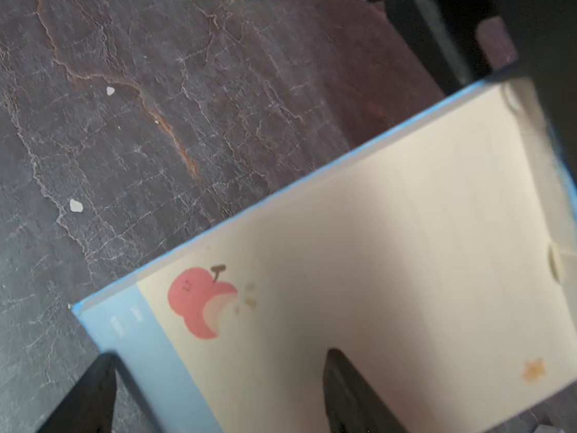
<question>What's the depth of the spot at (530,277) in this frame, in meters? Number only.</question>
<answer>0.115</answer>
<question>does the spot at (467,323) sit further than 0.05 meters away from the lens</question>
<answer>yes</answer>
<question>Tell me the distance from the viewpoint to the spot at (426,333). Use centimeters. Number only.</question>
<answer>11.1</answer>
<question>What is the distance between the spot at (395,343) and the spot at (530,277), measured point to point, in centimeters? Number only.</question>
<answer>4.1</answer>
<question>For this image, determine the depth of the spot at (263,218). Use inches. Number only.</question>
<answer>3.6</answer>
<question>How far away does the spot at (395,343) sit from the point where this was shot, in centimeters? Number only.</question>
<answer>11.0</answer>
